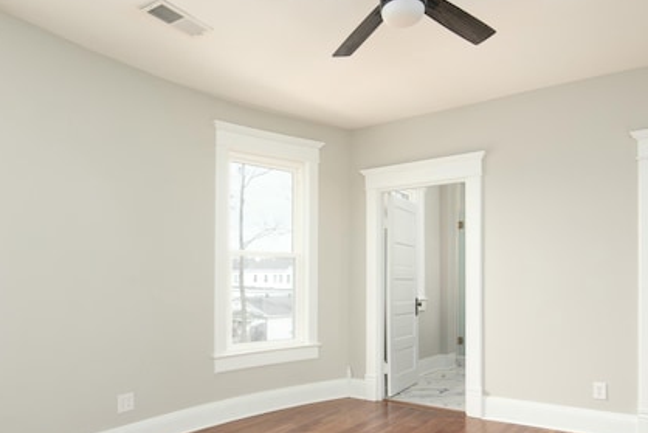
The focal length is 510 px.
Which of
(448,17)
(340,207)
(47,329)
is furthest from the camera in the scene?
(340,207)

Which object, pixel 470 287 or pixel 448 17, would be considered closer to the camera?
pixel 448 17

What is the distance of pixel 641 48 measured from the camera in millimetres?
3545

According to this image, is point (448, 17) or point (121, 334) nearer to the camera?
point (448, 17)

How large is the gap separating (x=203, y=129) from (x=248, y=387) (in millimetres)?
2231

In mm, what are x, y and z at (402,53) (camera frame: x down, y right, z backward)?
(-1089, 526, -3558)

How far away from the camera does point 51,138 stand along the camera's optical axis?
3.16 metres

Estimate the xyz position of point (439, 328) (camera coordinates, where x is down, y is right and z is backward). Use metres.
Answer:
(1.52, 1.56, -6.81)

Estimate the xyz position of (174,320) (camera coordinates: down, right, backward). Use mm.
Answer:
(809, -1161, -3860)

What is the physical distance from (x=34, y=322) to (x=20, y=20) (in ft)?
5.83

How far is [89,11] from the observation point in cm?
299

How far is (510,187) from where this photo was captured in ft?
14.4

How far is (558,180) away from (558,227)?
0.37 m

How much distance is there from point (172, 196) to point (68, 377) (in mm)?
1506

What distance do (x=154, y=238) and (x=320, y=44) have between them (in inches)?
71.6

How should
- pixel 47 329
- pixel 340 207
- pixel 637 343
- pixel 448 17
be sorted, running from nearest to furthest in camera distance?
pixel 448 17, pixel 47 329, pixel 637 343, pixel 340 207

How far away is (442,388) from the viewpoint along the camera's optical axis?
5.46 m

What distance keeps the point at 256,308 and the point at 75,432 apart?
1844 millimetres

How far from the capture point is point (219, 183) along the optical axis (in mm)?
4312

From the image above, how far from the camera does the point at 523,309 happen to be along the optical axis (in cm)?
422

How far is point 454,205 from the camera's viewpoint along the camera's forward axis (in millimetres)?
7113

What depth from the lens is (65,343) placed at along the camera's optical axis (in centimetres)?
312

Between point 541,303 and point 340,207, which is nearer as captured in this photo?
point 541,303
